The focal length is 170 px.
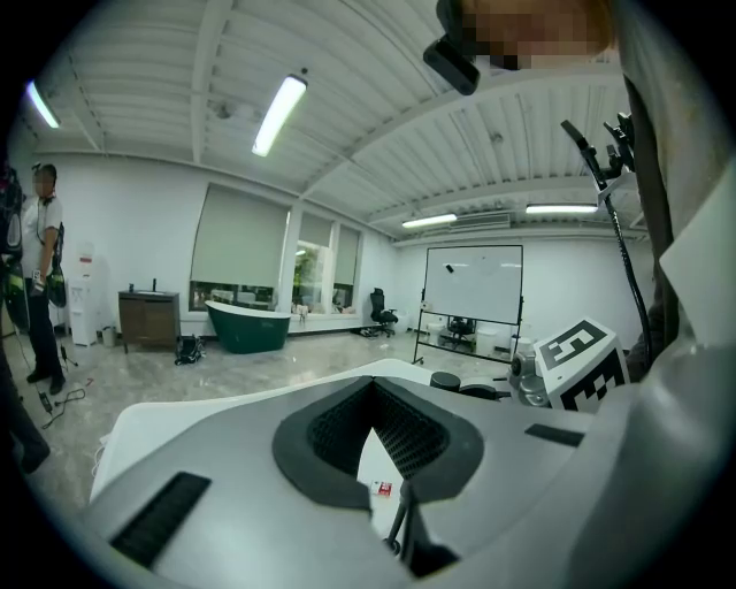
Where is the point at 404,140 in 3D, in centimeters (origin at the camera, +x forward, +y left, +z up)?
(172.5, -41.4, 187.6)

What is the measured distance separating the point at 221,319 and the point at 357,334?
9.254ft

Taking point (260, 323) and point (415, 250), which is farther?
point (415, 250)

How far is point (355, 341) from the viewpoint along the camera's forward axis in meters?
3.525

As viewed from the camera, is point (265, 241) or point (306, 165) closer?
point (306, 165)

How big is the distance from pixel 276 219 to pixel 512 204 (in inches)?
175.47

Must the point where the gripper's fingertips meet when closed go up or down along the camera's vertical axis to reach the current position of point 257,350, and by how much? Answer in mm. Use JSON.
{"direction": "down", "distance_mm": 779}

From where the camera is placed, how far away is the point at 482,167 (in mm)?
1886

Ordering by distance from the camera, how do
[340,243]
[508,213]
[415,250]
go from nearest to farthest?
[508,213]
[340,243]
[415,250]

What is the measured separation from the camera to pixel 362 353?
2882 mm

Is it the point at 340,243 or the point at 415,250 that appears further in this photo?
the point at 415,250

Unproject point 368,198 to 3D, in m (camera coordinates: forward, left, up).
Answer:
(3.316, 0.042, 1.938)

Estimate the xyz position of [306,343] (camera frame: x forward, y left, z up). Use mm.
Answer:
(2983, 1163, -922)

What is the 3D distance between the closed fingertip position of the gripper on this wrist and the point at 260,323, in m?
2.591

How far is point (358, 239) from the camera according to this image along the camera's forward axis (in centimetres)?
441.9

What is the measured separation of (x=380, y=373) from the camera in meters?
1.076

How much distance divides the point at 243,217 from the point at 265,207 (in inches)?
17.83

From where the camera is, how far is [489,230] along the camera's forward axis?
10.617ft

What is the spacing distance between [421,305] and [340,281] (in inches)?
91.80

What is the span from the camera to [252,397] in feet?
1.852

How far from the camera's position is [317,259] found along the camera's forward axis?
146.92 inches

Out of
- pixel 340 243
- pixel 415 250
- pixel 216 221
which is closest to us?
pixel 216 221

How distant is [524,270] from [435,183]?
268.0 cm

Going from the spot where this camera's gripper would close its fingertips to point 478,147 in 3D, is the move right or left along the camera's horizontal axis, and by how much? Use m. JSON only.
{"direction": "right", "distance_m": 1.329}

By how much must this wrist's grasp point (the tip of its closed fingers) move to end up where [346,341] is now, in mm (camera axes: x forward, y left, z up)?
(3346, 495, -937)

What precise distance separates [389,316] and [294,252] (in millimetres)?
2589

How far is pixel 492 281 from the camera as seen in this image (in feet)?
5.855
